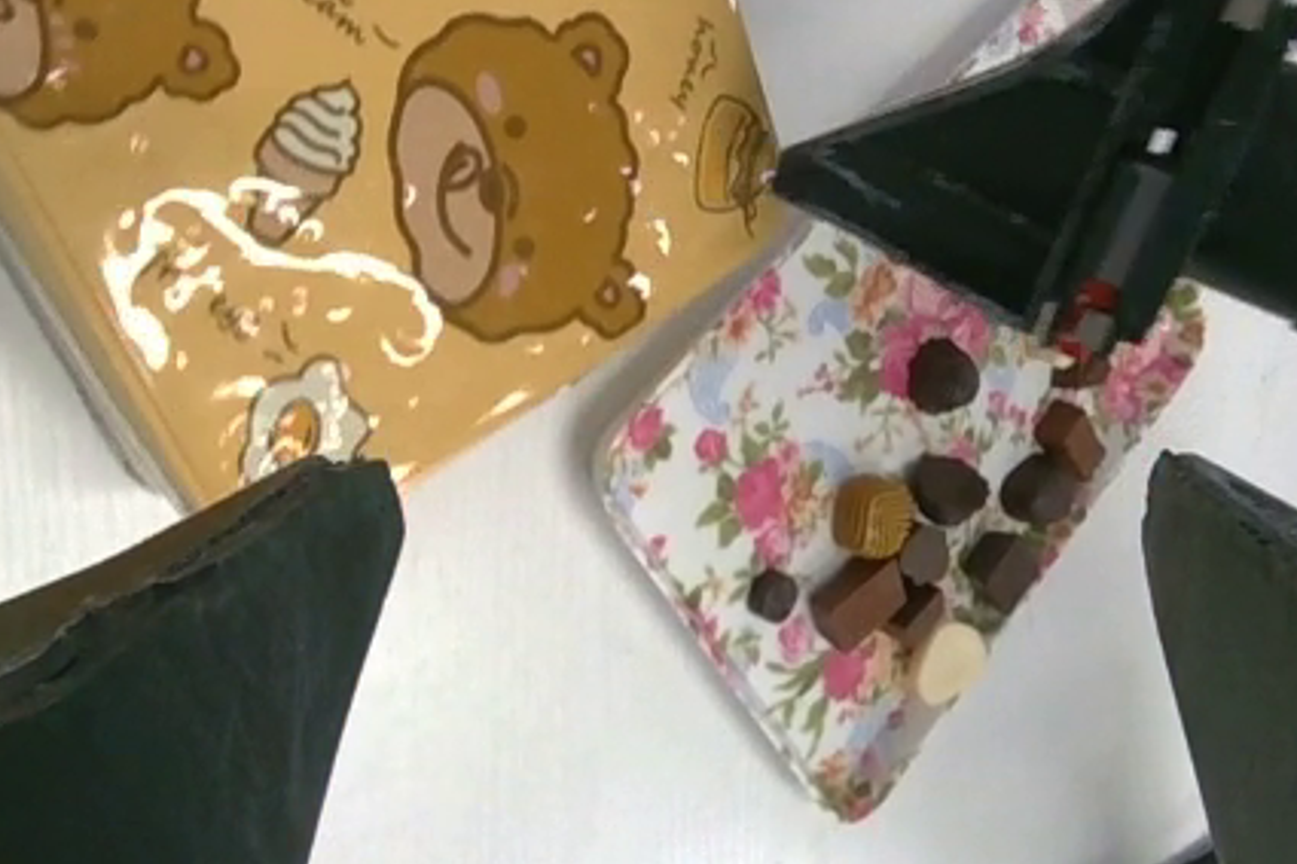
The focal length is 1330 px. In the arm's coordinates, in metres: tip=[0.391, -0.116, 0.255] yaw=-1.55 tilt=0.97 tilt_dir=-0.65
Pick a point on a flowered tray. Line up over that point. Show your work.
Flowered tray: pixel (782, 413)
Where the gripper would land: (207, 282)
Offset right in the image ≈ 0.214 m
Offset up in the image ≈ -0.076 m
Image right, in the arm's axes = (cos(yaw), sin(yaw)) = (cos(-1.55), sin(-1.55)) = (0.021, -1.000)
Image up, in the arm's axes = (-sin(yaw), cos(yaw)) = (1.000, 0.021)
Move = offset right * image right + offset up * image up = 0.214 * (0.021, -1.000) + (-0.076) * (1.000, 0.021) = (-0.072, -0.216) m
Goal = tip + move = (0.391, -0.116) + (-0.072, -0.216) = (0.319, -0.332) m
Length of the move = sqrt((-0.072)^2 + (-0.216)^2) = 0.228 m
Already lined up (within 0.02 m)? 0.228 >= 0.02, so no
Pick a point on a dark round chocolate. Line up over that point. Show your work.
Dark round chocolate: pixel (773, 587)
Where the gripper would land: (207, 282)
Offset right in the image ≈ 0.204 m
Offset up in the image ≈ -0.137 m
Image right, in the arm's axes = (cos(yaw), sin(yaw)) = (cos(-1.55), sin(-1.55)) = (0.021, -1.000)
Image up, in the arm's axes = (-sin(yaw), cos(yaw)) = (1.000, 0.021)
Move = offset right * image right + offset up * image up = 0.204 * (0.021, -1.000) + (-0.137) * (1.000, 0.021) = (-0.133, -0.207) m
Goal = tip + move = (0.391, -0.116) + (-0.133, -0.207) = (0.258, -0.323) m
Length of the move = sqrt((-0.133)^2 + (-0.207)^2) = 0.246 m
Already lined up (within 0.02 m)? 0.246 >= 0.02, so no
